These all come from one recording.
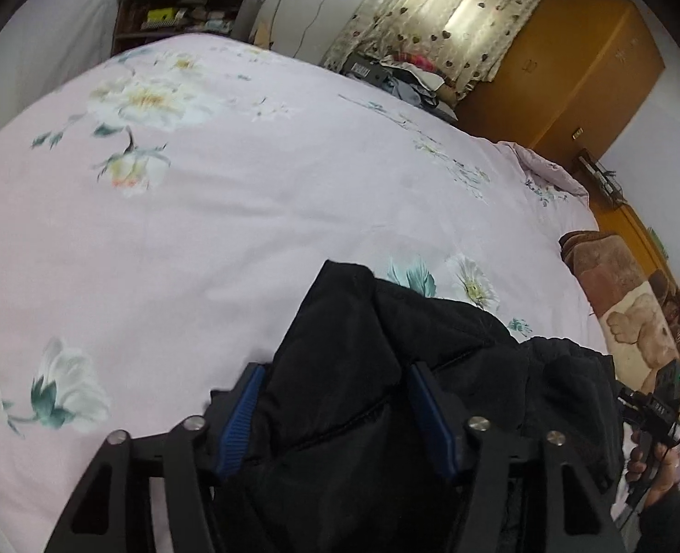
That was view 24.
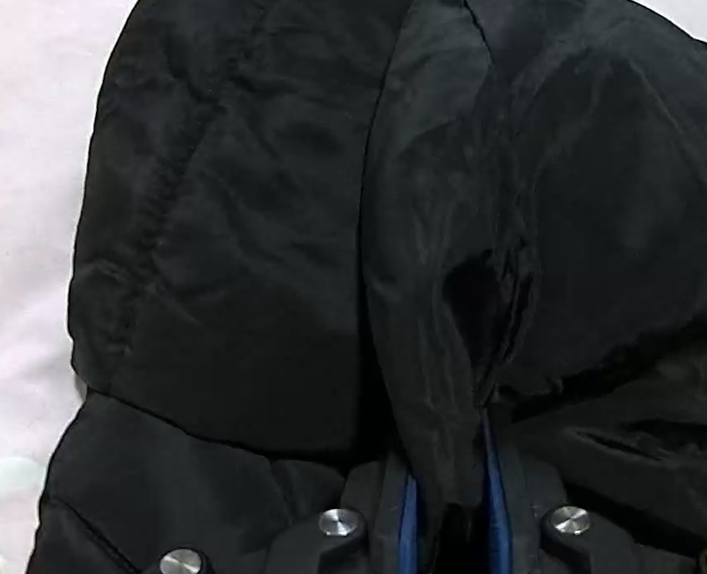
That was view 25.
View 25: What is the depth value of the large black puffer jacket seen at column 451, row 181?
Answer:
11.3 cm
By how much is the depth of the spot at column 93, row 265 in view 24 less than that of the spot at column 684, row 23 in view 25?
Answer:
26.2 cm
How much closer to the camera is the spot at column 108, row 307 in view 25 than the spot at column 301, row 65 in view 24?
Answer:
58.0 cm
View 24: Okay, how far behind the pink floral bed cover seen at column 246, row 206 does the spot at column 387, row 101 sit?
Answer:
51.6 cm
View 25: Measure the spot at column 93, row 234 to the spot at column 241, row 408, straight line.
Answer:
5.9 cm
